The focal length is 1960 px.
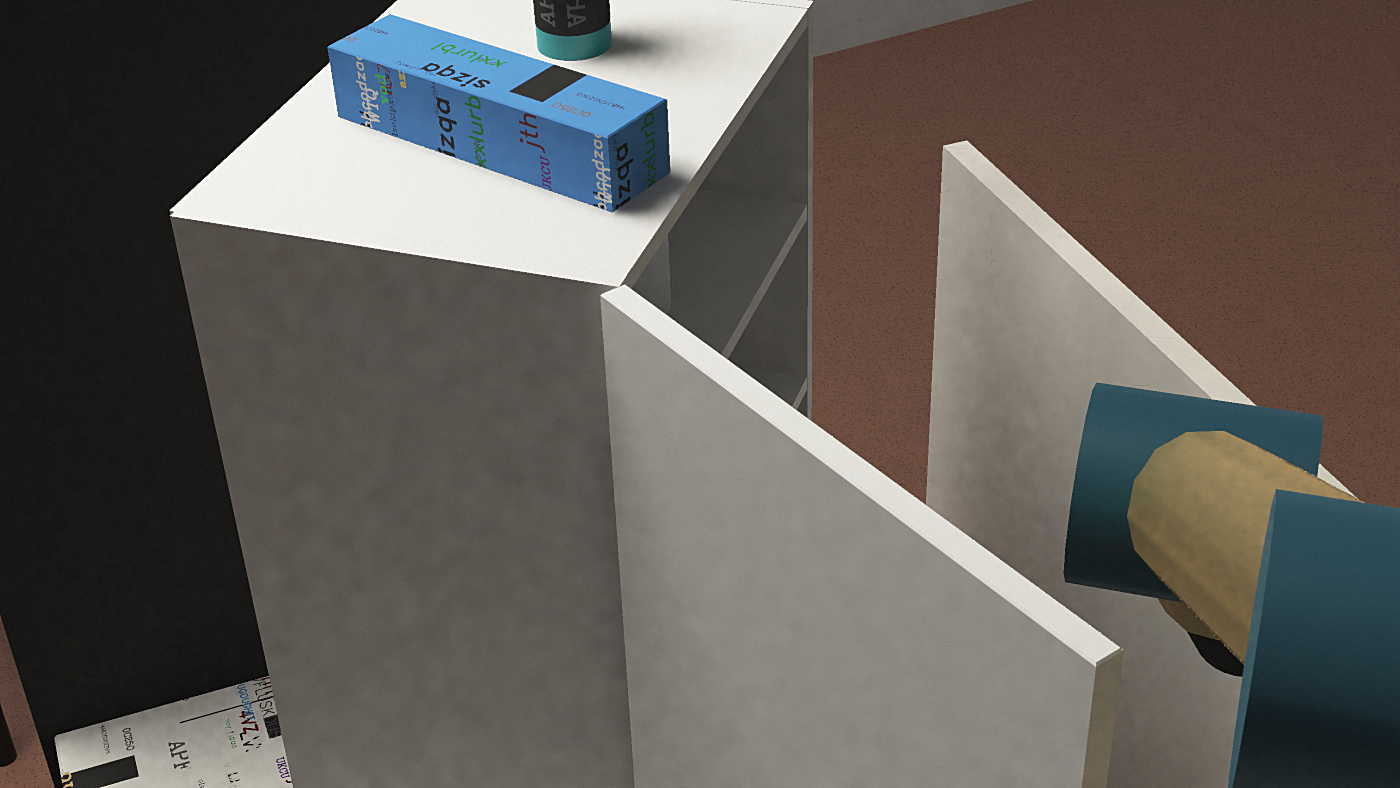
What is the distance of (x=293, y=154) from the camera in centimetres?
101.3

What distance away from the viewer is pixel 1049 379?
138.8 cm

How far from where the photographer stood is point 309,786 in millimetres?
1192

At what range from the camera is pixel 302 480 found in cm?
104.0

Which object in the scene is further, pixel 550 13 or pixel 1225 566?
pixel 550 13

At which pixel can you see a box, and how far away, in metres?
(502, 111), 0.965 metres

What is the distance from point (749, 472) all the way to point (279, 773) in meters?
0.671

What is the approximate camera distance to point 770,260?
116.2 cm

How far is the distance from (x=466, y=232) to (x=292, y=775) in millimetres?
419

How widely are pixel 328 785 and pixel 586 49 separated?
0.467 meters

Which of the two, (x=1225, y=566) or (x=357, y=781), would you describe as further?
(x=357, y=781)

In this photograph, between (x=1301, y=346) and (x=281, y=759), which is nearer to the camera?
(x=281, y=759)

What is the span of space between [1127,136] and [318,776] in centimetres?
248.8

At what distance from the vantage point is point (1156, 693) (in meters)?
1.350

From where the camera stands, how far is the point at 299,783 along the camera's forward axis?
119.3cm

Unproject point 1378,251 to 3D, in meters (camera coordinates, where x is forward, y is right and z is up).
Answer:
(3.048, 1.054, 0.221)

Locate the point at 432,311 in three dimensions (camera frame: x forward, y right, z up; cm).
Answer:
(94.4, -12.9, 4.0)

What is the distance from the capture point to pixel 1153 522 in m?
0.854
